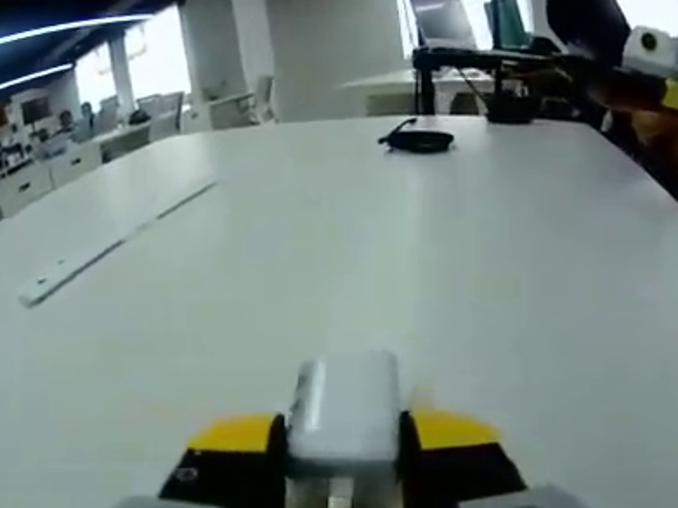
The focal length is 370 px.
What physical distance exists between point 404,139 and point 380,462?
1.565ft

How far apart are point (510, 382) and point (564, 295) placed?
0.256 feet

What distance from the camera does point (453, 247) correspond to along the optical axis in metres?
0.25

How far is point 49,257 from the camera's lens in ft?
1.10

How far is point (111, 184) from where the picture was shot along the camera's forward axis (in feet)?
2.03

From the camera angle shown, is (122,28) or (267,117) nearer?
(267,117)

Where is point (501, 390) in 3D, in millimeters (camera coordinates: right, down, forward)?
(72, 61, 142)

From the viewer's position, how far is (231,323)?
0.21 meters

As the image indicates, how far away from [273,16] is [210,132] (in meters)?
4.62

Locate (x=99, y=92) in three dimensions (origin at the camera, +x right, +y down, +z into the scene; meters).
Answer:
(-4.382, -2.931, 5.162)

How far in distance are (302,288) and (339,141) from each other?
1.439ft

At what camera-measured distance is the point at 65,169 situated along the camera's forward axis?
181.2cm

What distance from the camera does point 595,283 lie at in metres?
0.19

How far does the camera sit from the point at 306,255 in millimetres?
272

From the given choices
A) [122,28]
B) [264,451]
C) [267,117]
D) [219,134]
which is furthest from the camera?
[122,28]

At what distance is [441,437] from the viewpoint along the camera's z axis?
0.284ft

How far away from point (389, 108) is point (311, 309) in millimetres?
2222

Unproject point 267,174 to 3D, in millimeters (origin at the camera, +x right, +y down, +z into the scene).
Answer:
(-97, -109, 485)

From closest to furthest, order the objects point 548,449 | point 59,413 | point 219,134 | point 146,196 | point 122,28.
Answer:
point 548,449
point 59,413
point 146,196
point 219,134
point 122,28

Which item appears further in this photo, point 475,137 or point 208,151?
point 208,151

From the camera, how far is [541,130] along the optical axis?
0.56 m

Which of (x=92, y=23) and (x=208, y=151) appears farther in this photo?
(x=92, y=23)

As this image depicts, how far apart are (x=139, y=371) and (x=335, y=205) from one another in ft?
0.77
